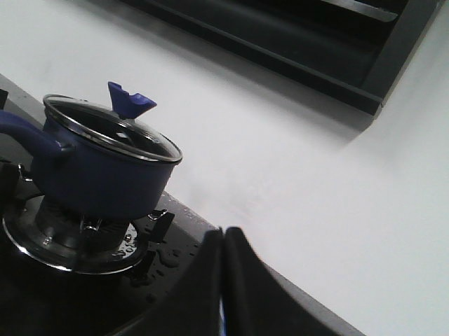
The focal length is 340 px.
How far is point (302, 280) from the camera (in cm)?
60.7
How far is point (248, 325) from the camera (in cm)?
6.3
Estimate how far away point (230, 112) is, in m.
0.667
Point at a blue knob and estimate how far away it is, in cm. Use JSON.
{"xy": [130, 99], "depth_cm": 41.2}
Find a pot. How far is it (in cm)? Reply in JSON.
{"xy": [101, 174], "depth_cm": 36.8}
